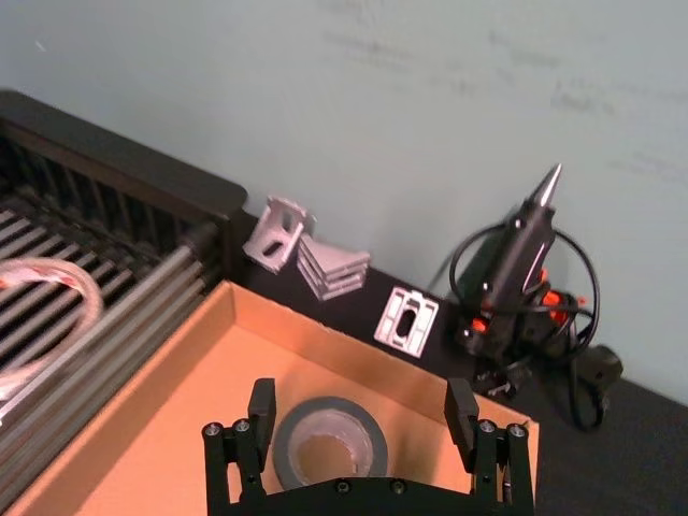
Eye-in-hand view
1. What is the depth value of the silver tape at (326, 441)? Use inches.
That's 9.6 inches.
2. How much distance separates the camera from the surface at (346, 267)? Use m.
It's 0.310 meters away.
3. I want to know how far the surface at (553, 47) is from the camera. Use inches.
That's 8.6 inches.
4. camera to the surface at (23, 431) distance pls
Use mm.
It's roughly 169 millimeters from the lens.
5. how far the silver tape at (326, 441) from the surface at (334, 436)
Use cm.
Best guess: 0.5 centimeters.
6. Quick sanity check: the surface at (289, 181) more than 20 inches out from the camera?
No
